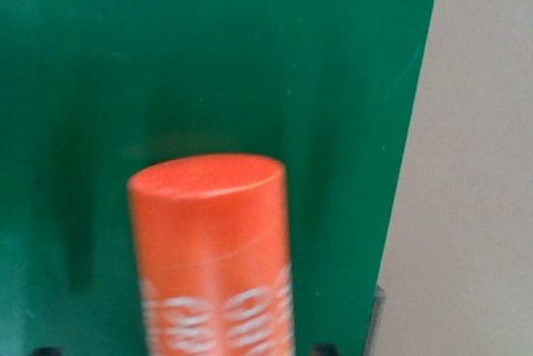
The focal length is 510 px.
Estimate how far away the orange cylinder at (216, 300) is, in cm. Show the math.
Actual size ~ 4.6 cm
Endpoints: (143, 307), (289, 294)
Size in the image = sqrt((289 - 143)**2 + (307 - 294)**2) = 147 px
Depth = focal length * actual size / size in the image = 510 * 4.6 / 147 = 16.0 cm
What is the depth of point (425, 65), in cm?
26.3
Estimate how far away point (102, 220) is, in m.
0.170
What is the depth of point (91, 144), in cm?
16.3
